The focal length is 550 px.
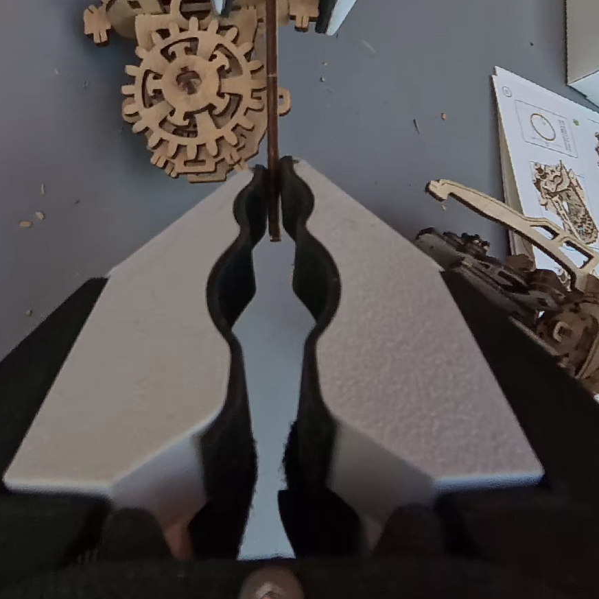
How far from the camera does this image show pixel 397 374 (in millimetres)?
80

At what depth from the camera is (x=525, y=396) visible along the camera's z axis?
0.078 metres

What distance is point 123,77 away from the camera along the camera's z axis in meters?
0.177

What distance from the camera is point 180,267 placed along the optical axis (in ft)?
0.320

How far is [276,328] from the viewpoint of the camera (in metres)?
0.201
